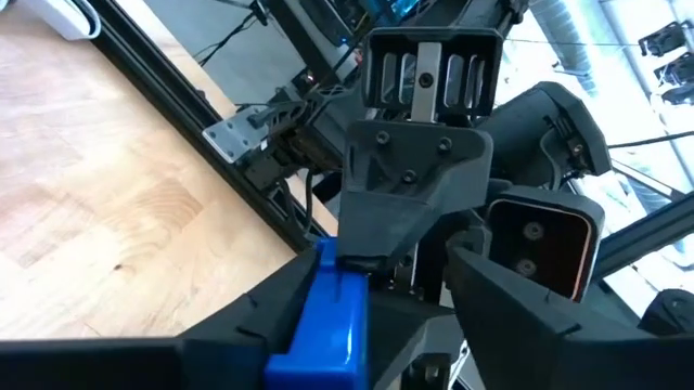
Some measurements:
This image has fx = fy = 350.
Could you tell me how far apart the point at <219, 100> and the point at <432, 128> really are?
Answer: I get 457 mm.
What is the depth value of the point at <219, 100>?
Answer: 516 mm, roughly.
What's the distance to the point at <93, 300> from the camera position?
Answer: Maybe 229 mm.
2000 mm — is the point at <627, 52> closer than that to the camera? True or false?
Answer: false
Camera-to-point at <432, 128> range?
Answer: 134 mm or so.
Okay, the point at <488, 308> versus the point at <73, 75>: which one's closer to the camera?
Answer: The point at <488, 308> is the nearer one.
